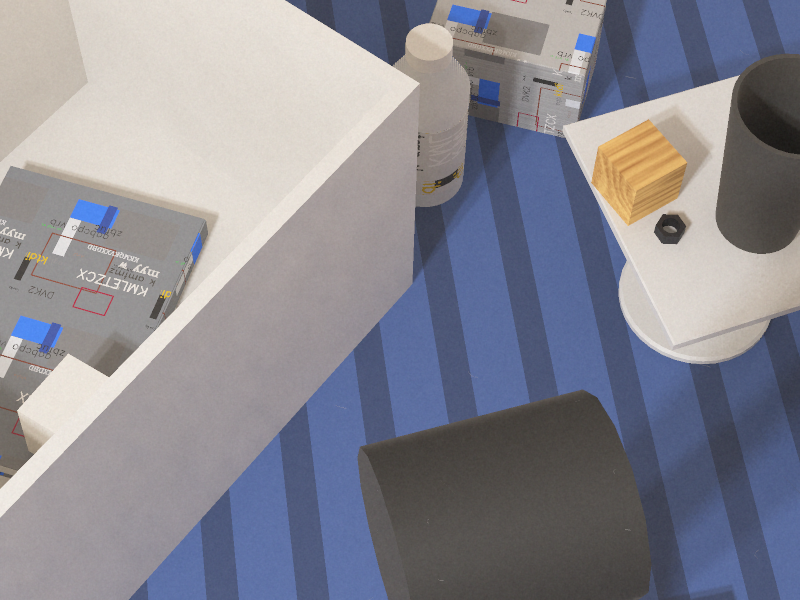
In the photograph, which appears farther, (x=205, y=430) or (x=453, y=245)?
(x=453, y=245)

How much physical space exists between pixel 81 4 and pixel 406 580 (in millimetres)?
732

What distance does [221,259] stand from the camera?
1140 mm

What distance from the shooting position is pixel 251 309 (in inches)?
36.41

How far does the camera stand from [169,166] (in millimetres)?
1178

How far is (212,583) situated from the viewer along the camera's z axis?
102.4 centimetres

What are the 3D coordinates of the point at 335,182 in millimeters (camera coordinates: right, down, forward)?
(-36, -65, 924)

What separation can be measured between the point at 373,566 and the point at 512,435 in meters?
0.535

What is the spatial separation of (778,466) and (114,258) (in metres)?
0.457

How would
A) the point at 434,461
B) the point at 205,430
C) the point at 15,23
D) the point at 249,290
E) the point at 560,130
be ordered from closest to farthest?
the point at 434,461 → the point at 249,290 → the point at 205,430 → the point at 15,23 → the point at 560,130

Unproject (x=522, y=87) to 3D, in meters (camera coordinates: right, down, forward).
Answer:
(0.085, -0.148, 1.163)

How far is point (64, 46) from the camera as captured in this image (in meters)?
1.165

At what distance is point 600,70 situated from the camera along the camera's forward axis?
48.46 inches

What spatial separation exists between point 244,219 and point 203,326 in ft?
0.926

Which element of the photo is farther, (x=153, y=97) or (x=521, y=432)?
(x=153, y=97)

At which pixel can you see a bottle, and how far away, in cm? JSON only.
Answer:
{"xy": [437, 112], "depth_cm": 107.8}

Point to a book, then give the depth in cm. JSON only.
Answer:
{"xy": [80, 284], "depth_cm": 110.7}

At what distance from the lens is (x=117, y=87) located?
1189 millimetres

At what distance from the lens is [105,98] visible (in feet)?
3.964
